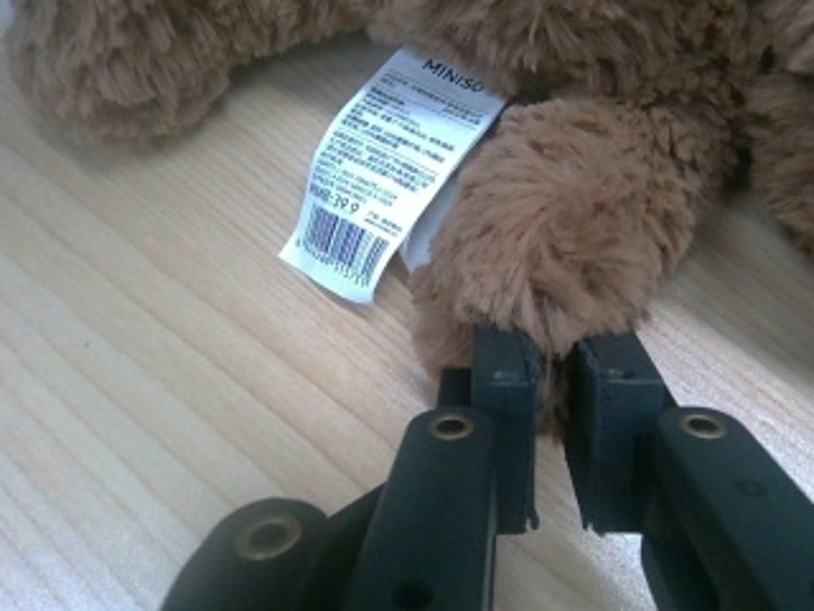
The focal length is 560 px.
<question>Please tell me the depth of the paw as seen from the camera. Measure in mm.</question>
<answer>102 millimeters</answer>
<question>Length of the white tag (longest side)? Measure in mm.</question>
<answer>78 millimeters</answer>
